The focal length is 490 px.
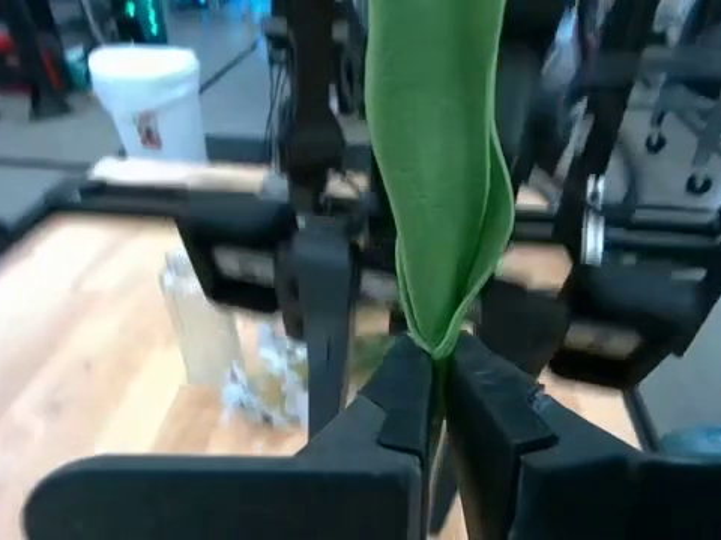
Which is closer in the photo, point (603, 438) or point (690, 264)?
point (603, 438)

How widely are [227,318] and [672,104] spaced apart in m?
3.142

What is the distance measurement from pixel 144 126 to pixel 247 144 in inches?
26.35

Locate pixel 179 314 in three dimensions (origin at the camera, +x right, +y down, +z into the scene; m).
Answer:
(-0.152, 0.038, 0.419)

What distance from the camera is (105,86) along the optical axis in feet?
7.068

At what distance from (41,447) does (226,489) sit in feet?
1.570

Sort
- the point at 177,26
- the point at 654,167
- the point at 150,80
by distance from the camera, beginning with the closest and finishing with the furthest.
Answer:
1. the point at 150,80
2. the point at 654,167
3. the point at 177,26

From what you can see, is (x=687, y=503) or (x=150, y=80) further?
(x=150, y=80)

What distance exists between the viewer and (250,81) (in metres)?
3.790

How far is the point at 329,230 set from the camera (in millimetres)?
173

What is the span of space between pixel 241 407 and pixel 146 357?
123 mm

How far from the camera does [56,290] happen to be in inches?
22.91

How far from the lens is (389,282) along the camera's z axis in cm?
18.7

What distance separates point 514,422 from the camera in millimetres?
64

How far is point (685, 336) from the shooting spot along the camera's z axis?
15.9 cm

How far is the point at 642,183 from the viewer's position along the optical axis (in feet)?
8.481

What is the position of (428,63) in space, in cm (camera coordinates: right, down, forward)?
(1.2, -3.5, 8.2)

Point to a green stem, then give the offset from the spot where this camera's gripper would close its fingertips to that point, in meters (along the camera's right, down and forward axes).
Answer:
(437, 165), offset (-0.002, -0.039, -0.022)
